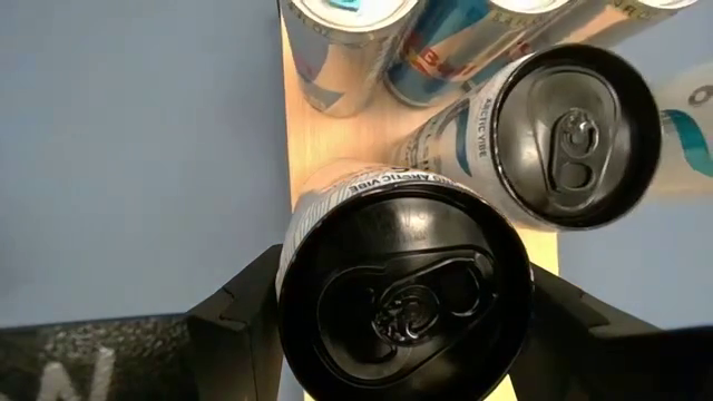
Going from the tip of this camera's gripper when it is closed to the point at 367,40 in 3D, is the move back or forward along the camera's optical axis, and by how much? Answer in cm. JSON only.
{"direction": "forward", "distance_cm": 2.1}

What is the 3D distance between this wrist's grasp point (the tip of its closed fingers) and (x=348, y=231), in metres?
0.03

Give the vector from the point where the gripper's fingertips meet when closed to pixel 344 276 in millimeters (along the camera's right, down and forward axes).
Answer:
(-15, -2, -25)

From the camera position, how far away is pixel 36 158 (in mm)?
271

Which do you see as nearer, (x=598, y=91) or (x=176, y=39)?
(x=598, y=91)

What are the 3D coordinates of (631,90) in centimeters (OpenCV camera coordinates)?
(9.0, -3.8, 12.1)

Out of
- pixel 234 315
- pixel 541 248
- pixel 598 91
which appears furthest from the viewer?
pixel 541 248

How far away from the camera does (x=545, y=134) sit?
118 millimetres

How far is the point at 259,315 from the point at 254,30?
28.4 cm

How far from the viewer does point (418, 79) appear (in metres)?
0.20

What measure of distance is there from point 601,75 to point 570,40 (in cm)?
5.7

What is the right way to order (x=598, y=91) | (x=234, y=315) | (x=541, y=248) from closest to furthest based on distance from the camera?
(x=234, y=315)
(x=598, y=91)
(x=541, y=248)

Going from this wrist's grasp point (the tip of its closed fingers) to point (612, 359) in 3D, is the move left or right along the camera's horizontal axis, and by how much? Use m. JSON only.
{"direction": "right", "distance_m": 0.031}

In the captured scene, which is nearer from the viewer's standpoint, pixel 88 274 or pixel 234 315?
pixel 234 315

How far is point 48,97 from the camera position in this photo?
270 mm

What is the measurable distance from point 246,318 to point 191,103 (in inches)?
10.45

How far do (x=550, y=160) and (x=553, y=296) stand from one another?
5.9 cm

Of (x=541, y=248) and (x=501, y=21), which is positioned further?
(x=541, y=248)

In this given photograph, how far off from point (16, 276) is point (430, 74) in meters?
0.33

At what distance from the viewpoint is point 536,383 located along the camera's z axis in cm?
7.9

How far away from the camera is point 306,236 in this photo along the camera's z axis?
8.1cm

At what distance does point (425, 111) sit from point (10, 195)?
31.4 centimetres

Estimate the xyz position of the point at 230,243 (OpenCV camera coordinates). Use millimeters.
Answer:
(-106, 32, 289)

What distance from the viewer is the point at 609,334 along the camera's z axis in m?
0.06

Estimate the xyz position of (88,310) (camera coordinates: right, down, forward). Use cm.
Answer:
(-21.1, 8.2, 27.5)

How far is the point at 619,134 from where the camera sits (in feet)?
0.40

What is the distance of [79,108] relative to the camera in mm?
273
